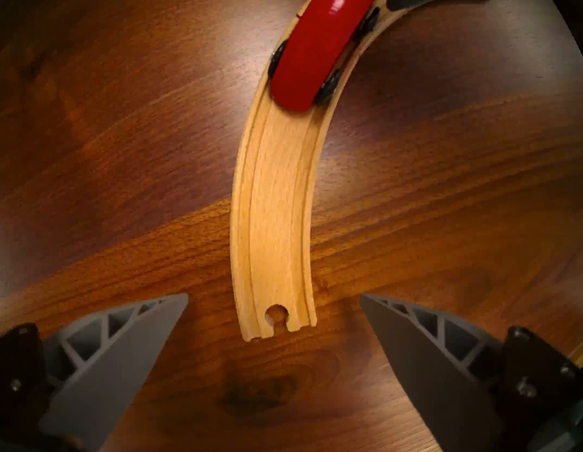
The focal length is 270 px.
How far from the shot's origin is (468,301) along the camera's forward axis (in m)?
0.16

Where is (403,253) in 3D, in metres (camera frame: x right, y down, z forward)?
(0.064, 0.016, 0.150)

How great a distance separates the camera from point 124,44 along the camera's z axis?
12.6cm

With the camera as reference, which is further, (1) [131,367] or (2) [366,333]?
(2) [366,333]

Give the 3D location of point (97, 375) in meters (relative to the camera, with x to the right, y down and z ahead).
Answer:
(-0.051, 0.040, 0.059)

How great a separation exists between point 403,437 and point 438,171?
6.98 inches

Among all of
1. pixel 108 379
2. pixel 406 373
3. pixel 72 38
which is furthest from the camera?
pixel 72 38

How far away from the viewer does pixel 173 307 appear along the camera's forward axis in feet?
0.32

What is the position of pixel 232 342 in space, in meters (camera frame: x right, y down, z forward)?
(-0.033, 0.067, 0.144)

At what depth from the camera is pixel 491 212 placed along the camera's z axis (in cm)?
15.4

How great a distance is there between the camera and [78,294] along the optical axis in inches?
5.25

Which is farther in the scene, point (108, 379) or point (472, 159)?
point (472, 159)

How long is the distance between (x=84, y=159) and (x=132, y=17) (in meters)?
0.09

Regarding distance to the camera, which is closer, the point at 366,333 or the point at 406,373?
the point at 406,373

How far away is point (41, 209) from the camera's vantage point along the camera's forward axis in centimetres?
12.7

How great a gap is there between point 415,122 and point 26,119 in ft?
0.77

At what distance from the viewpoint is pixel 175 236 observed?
13.7 centimetres

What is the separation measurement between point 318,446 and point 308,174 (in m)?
0.17

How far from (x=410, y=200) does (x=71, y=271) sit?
200mm

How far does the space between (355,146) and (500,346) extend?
0.11 meters

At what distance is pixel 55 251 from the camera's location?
13.0 centimetres

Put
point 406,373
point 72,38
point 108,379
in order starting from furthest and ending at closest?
point 72,38
point 406,373
point 108,379

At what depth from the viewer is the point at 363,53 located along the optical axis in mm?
138
